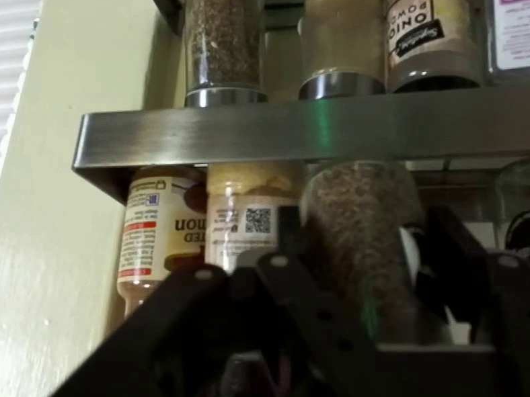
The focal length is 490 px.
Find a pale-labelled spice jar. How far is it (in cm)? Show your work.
Location: (344, 17)
Endpoints: (300, 24), (383, 24)
Apparent span = 383 - 300 = 83 px
True span ≈ 4.2 cm
Depth = focal length * true span / apparent span = 490 * 4.2 / 83 = 24.8 cm
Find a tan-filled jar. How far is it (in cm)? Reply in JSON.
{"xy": [167, 199], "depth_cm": 22.0}
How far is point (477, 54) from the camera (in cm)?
23.0
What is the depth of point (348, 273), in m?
0.149
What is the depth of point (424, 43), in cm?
23.0
